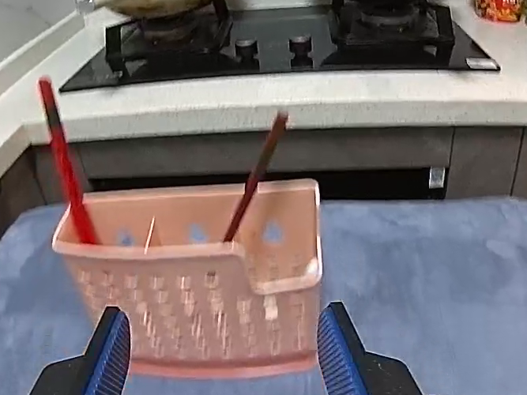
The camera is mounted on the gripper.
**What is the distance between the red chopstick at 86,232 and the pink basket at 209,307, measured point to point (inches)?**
Around 4.4in.

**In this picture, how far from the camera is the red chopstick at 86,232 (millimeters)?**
Around 371mm.

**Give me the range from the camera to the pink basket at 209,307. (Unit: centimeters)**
Around 34.4cm.

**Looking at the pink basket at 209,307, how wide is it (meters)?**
Around 0.177m.

